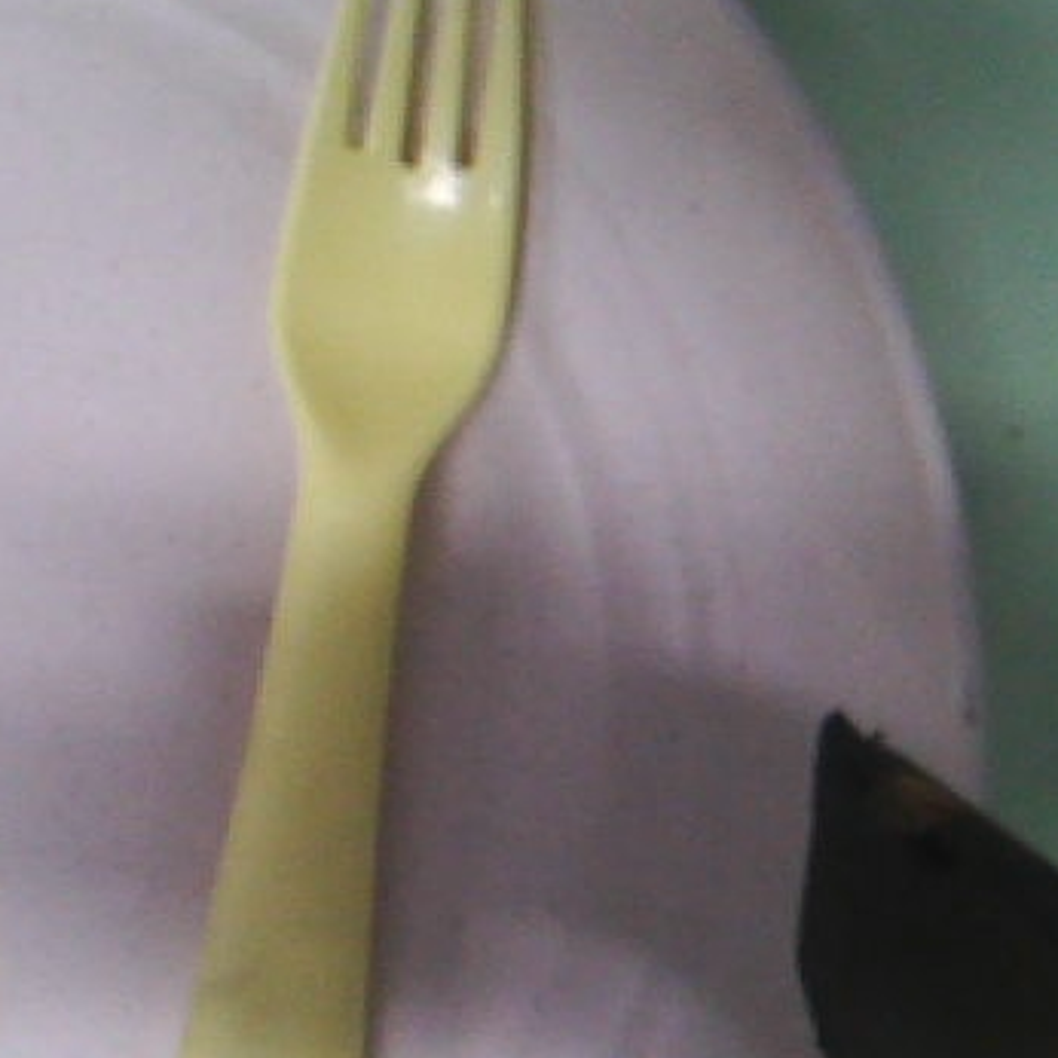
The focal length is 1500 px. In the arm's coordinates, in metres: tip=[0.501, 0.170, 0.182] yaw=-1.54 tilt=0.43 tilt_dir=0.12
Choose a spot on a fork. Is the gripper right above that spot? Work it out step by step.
Fork: pixel (359, 594)
Going straight down, the gripper lands at: (408, 779)
Gap right in the image ~ -0.004 m
Gap up in the image ~ 0.020 m
Image right, in the arm's axes = (cos(yaw), sin(yaw)) = (cos(-1.54), sin(-1.54)) = (0.031, -1.000)
Image up, in the arm's axes = (-sin(yaw), cos(yaw)) = (1.000, 0.031)
Move = gap right * image right + gap up * image up = -0.004 * (0.031, -1.000) + 0.020 * (1.000, 0.031) = (0.020, 0.005) m
Target = tip + move = (0.501, 0.170) + (0.020, 0.005) = (0.521, 0.175) m
Length of the move = sqrt(0.020**2 + 0.005**2) = 0.021 m
Lined up (within 0.02 m)? 0.021 >= 0.02, so no
